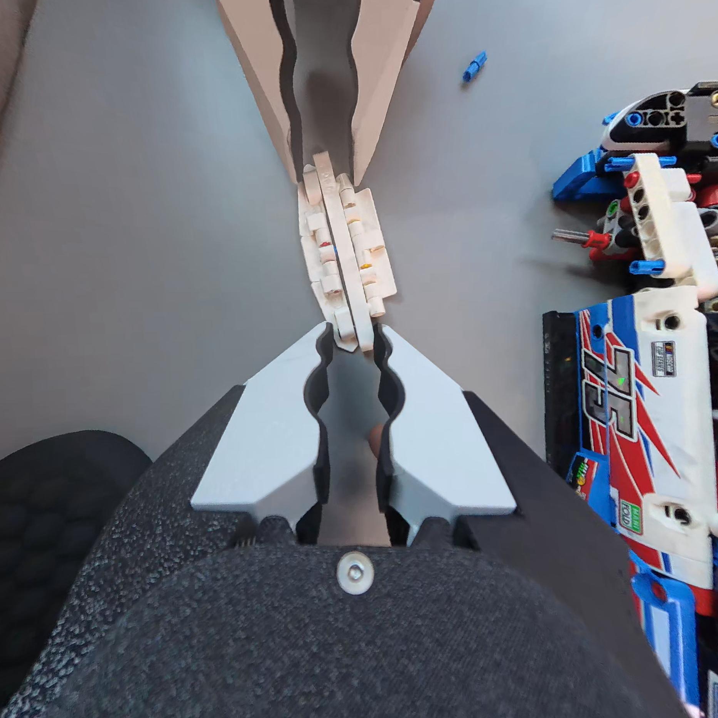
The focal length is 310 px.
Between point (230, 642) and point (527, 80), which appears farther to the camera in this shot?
point (527, 80)

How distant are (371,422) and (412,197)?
0.117m

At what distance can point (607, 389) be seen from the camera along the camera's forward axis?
0.413ft

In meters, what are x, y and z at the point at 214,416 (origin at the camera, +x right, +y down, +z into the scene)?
(-0.039, 0.016, 0.084)

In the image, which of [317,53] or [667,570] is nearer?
[667,570]

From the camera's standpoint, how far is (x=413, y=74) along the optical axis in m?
0.162

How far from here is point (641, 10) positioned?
0.521 ft

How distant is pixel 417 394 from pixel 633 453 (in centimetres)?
9.0

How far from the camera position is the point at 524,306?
0.154 meters

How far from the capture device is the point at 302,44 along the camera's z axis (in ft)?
0.544

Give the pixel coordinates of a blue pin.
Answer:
[474,67]

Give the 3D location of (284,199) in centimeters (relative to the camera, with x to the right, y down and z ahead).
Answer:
(-3.9, -8.4, 16.2)

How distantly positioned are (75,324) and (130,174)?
0.085 metres

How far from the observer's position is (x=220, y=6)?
110mm

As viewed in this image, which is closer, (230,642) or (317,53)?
(230,642)

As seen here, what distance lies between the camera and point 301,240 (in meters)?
0.158

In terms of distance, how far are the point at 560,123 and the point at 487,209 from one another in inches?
2.30

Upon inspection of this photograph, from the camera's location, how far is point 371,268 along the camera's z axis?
0.502 ft
